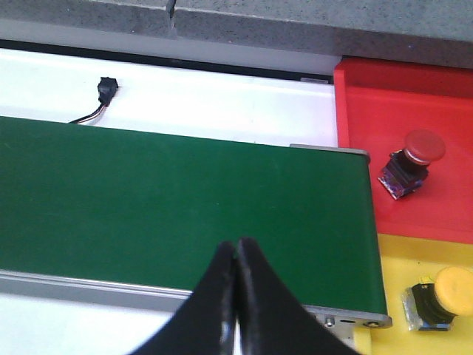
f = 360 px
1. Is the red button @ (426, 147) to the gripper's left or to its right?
right
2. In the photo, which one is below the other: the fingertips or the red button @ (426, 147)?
the fingertips
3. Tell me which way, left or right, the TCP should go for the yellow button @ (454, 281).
right
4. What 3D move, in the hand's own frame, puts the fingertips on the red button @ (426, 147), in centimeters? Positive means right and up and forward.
17.8, -2.9, 22.5
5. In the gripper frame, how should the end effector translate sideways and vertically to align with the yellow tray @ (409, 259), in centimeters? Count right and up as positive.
16.8, -13.4
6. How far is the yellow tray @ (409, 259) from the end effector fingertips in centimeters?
29.4
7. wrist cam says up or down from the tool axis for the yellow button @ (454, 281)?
down
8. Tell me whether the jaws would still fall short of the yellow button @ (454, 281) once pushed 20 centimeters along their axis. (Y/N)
N
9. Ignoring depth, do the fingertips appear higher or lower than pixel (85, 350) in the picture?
higher
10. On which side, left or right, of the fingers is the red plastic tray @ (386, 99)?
right
